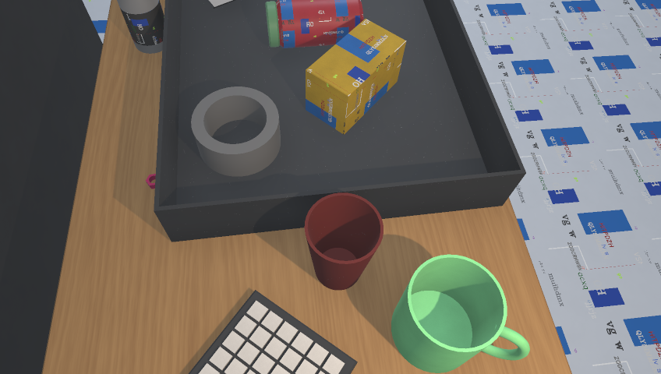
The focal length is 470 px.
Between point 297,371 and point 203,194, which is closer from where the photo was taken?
point 297,371

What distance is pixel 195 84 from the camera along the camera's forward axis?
666mm

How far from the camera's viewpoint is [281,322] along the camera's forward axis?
487mm

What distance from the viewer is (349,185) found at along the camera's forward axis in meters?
0.590

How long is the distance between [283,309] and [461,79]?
0.399m

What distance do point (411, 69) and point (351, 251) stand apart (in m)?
0.308

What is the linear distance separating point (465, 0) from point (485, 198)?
1.689 metres

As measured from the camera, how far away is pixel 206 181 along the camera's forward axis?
0.584 m

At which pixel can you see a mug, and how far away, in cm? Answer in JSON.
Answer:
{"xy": [452, 315], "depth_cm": 50.9}

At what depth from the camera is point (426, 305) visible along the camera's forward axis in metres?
0.514

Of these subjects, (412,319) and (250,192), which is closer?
(412,319)

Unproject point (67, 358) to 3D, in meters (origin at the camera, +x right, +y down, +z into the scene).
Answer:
(-0.263, 0.171, 0.474)

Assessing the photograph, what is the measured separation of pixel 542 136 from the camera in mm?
1634

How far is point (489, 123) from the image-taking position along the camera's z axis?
0.589m

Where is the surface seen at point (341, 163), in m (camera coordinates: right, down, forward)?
(0.013, -0.030, 0.607)

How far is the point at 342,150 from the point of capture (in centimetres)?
61.7

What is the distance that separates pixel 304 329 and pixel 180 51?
1.473 ft

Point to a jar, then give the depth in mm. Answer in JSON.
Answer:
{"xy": [311, 22], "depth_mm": 661}

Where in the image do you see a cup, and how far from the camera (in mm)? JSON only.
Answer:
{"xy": [342, 238], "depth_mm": 527}

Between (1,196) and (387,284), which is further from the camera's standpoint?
(1,196)
